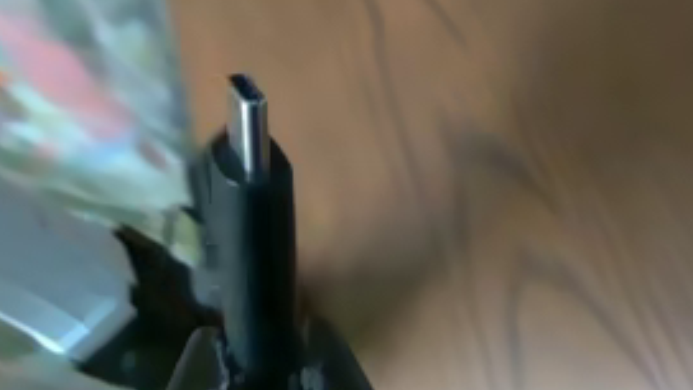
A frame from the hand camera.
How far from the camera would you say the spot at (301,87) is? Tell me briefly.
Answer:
Roughly 0.672 meters from the viewpoint.
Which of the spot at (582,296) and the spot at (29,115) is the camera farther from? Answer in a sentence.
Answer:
The spot at (29,115) is more distant.
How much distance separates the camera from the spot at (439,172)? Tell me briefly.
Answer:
Roughly 0.557 meters from the viewpoint.
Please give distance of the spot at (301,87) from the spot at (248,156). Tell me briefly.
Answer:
About 0.595 meters.
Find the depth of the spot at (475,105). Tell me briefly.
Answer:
Approximately 0.552 meters.
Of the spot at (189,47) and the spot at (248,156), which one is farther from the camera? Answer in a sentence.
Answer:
The spot at (189,47) is further.
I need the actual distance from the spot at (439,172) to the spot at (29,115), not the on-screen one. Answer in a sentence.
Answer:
It's about 0.765 meters.
